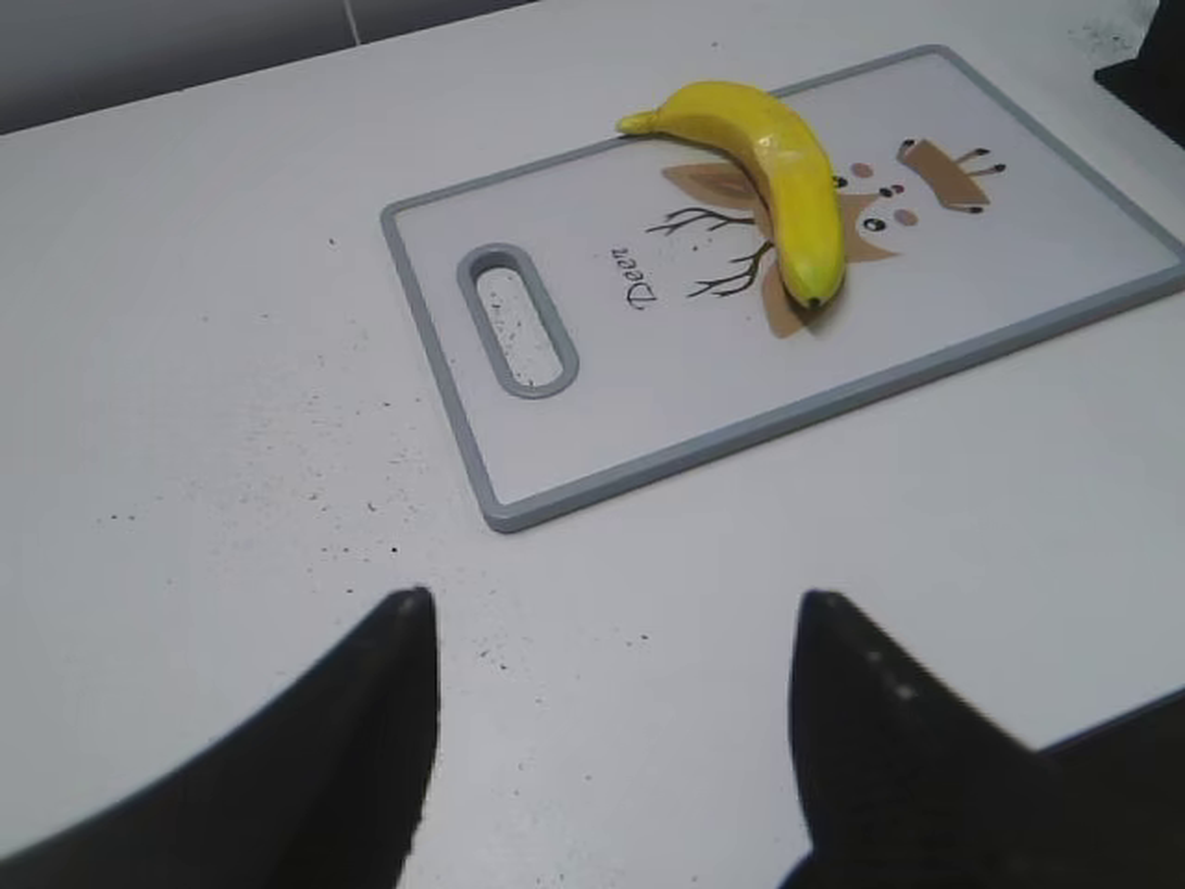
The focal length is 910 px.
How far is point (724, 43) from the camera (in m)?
0.58
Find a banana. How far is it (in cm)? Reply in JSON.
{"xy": [769, 156], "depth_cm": 45.4}
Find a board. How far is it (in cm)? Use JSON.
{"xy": [611, 397], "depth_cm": 41.3}
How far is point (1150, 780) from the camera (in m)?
0.31
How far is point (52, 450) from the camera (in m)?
0.42
